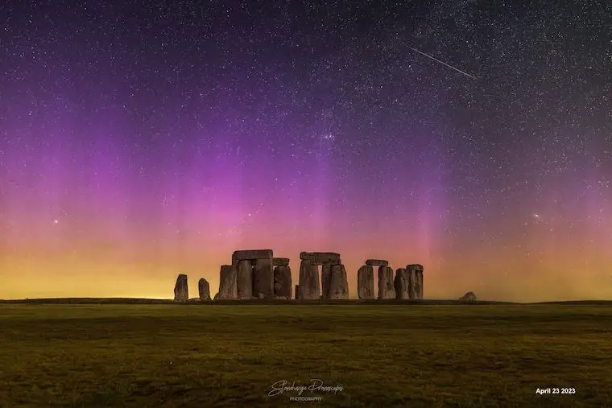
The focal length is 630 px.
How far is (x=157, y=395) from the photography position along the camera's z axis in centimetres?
897

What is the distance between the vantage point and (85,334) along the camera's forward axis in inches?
625

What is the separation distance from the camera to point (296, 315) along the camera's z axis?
69.4 ft

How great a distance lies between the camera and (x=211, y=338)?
591 inches

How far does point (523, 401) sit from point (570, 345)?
5708 mm

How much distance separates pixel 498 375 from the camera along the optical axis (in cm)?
1005

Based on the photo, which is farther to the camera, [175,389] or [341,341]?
[341,341]

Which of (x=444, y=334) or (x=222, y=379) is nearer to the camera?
(x=222, y=379)

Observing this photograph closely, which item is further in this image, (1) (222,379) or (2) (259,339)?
(2) (259,339)

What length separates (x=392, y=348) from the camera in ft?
42.9

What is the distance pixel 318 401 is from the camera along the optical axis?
8.53 m

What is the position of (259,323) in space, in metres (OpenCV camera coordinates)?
(-1.36, 3.54, 18.58)

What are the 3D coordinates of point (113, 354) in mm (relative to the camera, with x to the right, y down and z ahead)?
(-3714, 2912, 12188)

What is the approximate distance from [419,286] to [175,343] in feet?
125

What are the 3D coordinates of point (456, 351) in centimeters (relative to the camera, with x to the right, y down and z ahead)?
(300, 293, 1254)

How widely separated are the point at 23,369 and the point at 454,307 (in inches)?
815

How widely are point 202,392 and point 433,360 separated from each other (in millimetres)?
4539

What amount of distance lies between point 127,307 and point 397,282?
2469 centimetres

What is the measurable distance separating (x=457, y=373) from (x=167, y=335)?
796cm

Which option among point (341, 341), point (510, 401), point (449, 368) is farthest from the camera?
point (341, 341)

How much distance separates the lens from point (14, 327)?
17.2 meters

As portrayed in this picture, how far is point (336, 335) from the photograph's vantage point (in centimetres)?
1570

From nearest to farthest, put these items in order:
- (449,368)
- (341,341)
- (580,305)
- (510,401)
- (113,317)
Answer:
1. (510,401)
2. (449,368)
3. (341,341)
4. (113,317)
5. (580,305)
